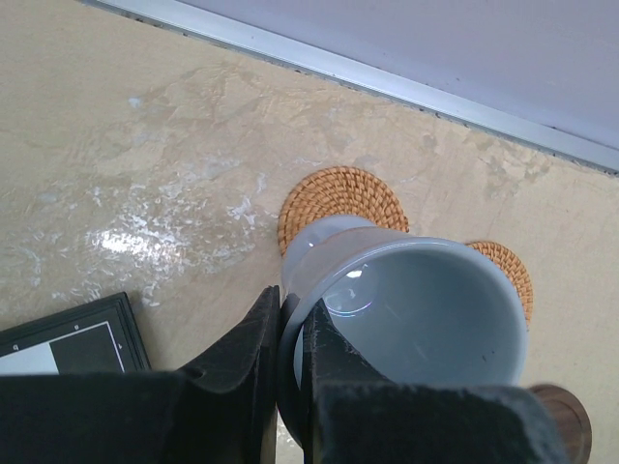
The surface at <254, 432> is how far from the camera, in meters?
0.078 meters

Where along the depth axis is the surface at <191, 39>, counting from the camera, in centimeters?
28.9 centimeters

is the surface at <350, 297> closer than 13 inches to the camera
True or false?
true

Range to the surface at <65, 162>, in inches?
10.4 inches

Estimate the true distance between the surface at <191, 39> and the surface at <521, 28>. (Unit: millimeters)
241 millimeters

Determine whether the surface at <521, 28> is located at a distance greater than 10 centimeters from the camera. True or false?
true

